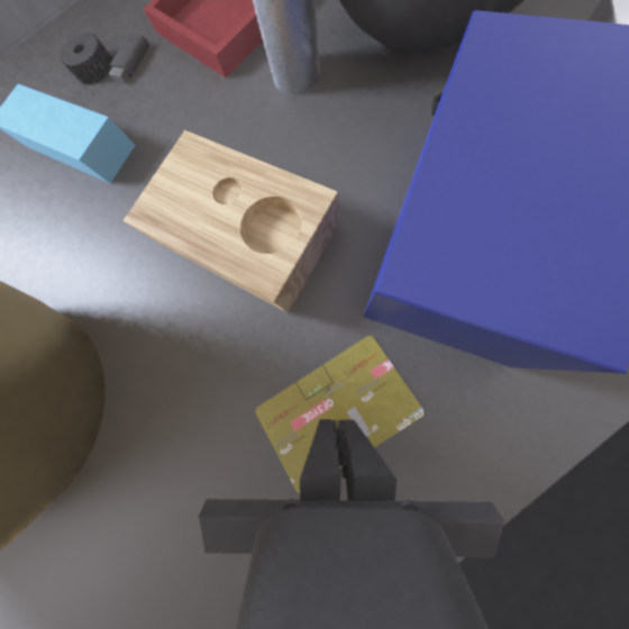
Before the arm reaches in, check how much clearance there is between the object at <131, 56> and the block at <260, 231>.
132 mm.

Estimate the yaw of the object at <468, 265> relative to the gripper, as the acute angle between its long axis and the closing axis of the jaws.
69 deg.

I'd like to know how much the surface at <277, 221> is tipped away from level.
0 deg.

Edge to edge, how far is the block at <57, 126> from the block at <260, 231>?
74 mm.

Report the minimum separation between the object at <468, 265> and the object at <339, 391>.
10 mm.

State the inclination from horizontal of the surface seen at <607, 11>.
89 deg.

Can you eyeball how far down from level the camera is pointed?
77 deg.

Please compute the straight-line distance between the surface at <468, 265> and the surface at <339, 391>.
94 mm.

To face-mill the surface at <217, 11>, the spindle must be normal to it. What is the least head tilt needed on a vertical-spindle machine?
0 deg.

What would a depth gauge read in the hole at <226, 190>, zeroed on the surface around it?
4 mm.

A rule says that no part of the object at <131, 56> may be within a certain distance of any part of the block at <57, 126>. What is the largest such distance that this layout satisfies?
50 mm.

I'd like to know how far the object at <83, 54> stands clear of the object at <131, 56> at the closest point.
8 mm.

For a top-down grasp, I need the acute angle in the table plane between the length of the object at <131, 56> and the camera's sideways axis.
69 deg.

